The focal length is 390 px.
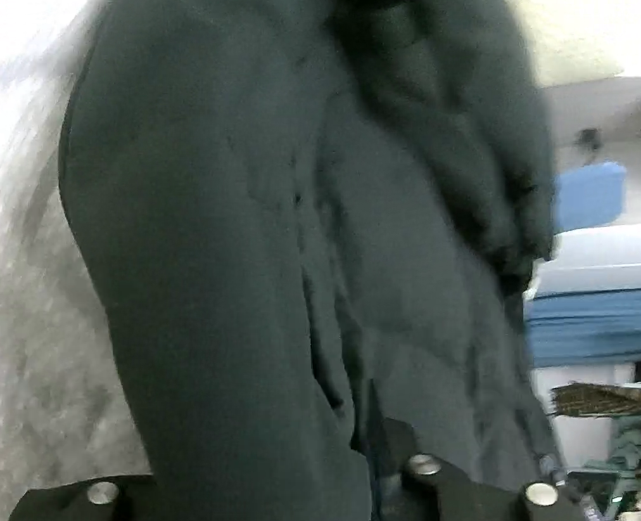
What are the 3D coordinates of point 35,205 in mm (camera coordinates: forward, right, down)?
(82, -74, -16)

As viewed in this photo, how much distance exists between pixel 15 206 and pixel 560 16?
134.3 cm

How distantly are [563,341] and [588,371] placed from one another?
0.23 meters

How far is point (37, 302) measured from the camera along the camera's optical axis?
7.8 centimetres

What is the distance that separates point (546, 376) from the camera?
1894mm

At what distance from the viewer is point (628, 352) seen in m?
1.62

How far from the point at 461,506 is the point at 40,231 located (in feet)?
0.37

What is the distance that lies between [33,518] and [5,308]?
4.9cm

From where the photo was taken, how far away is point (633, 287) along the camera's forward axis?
5.062 feet

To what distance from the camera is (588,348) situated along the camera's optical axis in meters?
1.77

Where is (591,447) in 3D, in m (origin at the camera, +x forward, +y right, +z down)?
(1.425, 1.336, 0.891)

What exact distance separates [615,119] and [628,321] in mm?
1143

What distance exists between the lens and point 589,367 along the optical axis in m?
1.76

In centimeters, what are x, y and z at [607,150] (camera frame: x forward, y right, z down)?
(128.3, 119.6, -48.6)

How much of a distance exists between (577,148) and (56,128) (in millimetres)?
1761

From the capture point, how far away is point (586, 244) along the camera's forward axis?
4.265 ft

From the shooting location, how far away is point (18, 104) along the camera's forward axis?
3.09 inches

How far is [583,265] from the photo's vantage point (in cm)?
146.8
